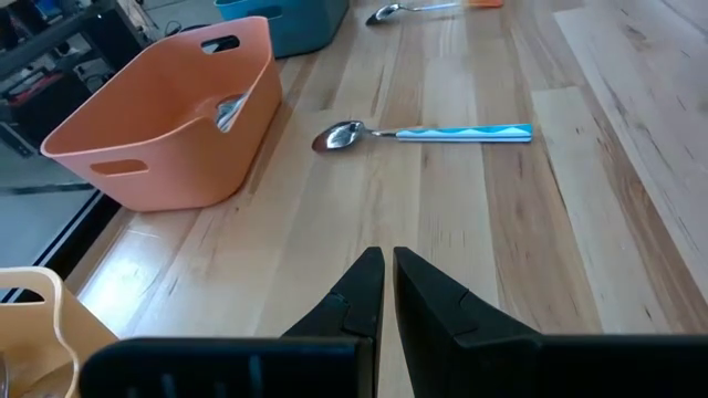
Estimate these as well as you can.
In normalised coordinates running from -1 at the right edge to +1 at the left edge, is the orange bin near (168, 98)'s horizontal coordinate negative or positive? positive
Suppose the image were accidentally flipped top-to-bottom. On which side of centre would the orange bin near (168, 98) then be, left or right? left
